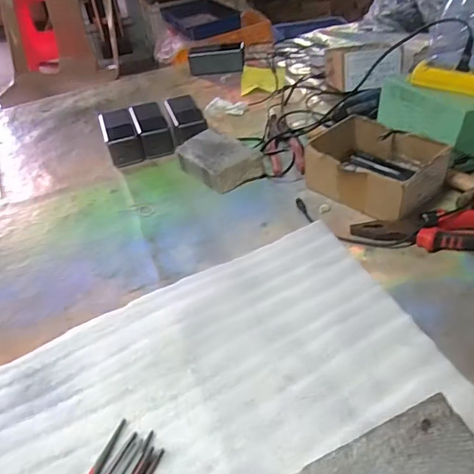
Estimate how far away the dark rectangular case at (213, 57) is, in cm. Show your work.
Edges: (188, 62), (244, 56)
True size ≈ 13.1 cm
Apparent size = √((244 − 188)² + (62 − 56)²) = 56 px
Focal length ≈ 460 px
Depth = focal length × true size / apparent size = 460 × 13.1 / 56 = 107.6 cm
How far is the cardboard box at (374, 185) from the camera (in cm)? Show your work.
Edges: (306, 145), (439, 190)
True size ≈ 19.5 cm
Apparent size = √((439 − 306)² + (190 − 145)²) = 140 px
Depth = focal length × true size / apparent size = 460 × 19.5 / 140 = 64.1 cm
